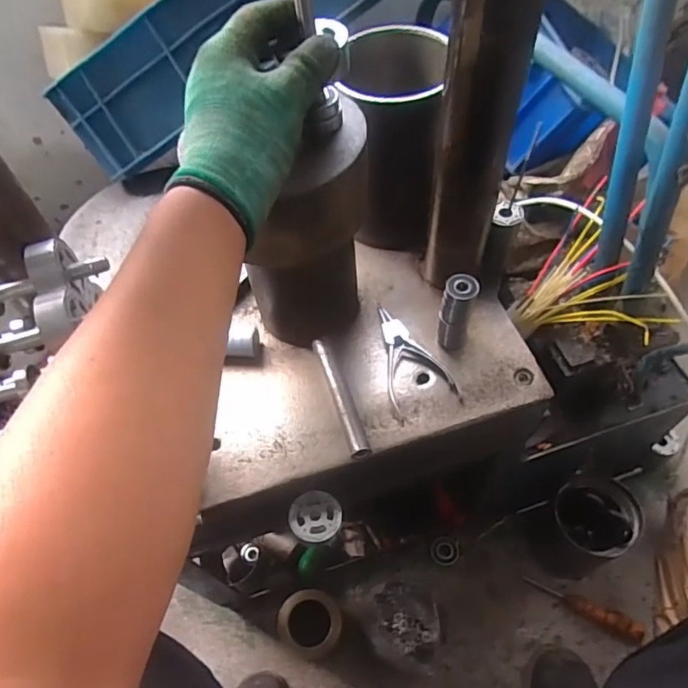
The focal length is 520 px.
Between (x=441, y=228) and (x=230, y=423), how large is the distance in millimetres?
297

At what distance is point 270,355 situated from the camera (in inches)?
22.48

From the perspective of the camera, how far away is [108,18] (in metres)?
0.699

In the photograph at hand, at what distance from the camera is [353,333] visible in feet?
1.897

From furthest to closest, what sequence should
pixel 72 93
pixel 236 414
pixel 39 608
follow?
pixel 72 93 → pixel 236 414 → pixel 39 608

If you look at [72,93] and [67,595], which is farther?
[72,93]

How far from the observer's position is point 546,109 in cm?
73.5

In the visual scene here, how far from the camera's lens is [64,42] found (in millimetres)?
727

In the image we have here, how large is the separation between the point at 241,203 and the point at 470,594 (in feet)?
2.347

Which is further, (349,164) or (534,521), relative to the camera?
(534,521)

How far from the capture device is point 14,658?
0.547ft

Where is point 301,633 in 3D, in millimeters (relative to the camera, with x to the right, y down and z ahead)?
(-59, 398, 668)

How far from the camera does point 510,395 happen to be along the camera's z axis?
0.523 m

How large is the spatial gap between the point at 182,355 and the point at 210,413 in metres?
0.039

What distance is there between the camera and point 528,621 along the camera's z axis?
0.766 metres

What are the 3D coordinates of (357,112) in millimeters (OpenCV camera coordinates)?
(10, -180, 432)

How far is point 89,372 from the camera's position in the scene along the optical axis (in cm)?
23.3

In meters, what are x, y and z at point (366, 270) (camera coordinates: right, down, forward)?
(0.027, -0.084, 0.630)

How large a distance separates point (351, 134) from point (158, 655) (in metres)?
0.450

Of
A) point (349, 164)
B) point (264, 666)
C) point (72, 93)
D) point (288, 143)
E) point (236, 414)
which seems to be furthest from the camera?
point (264, 666)

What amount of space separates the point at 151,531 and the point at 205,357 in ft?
0.327

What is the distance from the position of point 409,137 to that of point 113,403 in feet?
1.573

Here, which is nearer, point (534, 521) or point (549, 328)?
point (549, 328)
